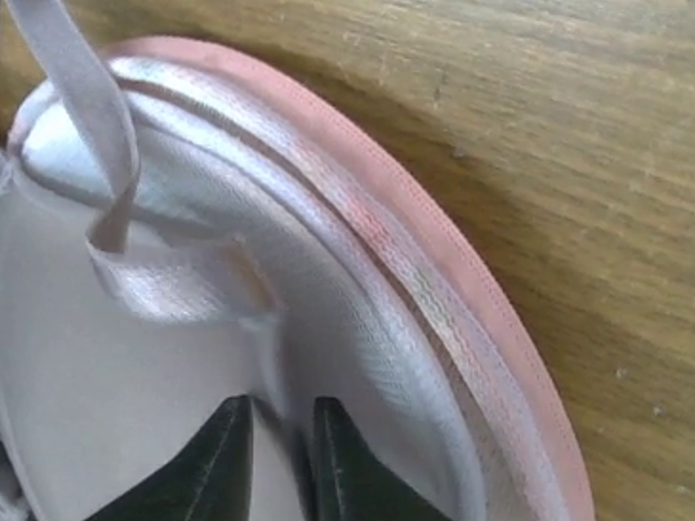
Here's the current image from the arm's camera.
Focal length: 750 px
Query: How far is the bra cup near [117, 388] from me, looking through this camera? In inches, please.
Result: about 6.5 inches
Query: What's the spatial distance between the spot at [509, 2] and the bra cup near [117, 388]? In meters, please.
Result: about 0.113 meters
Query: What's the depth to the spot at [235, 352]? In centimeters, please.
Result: about 14.2 centimeters
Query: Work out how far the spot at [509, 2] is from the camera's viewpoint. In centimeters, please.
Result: about 13.8 centimeters
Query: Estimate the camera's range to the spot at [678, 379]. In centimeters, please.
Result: about 14.1 centimeters
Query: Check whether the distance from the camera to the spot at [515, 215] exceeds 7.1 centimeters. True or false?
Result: true
